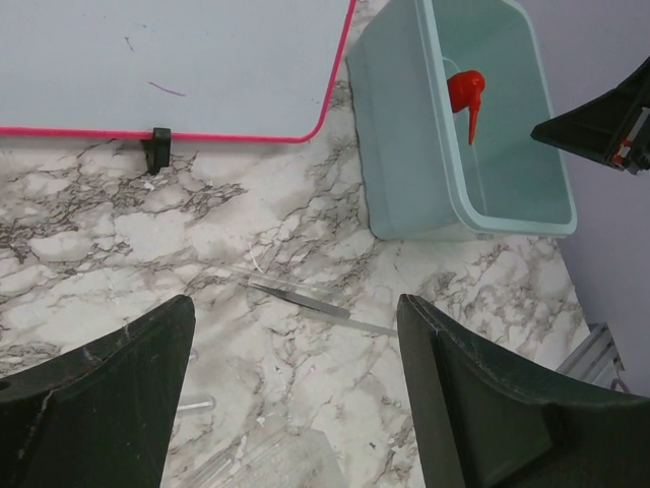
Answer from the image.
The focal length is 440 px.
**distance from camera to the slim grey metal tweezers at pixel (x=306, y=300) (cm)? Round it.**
43 centimeters from the camera.

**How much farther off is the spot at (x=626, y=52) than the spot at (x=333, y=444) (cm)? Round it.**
24 centimeters farther.

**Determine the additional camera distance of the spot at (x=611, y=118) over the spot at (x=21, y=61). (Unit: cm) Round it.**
by 12 centimeters

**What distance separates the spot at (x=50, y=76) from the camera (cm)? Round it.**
I'd say 29 centimeters.

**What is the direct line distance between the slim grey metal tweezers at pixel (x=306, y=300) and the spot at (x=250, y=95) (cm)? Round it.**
I get 20 centimeters.

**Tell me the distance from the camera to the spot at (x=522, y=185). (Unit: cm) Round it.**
The spot at (x=522, y=185) sits about 54 centimeters away.

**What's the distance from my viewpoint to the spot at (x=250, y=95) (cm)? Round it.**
Roughly 38 centimeters.

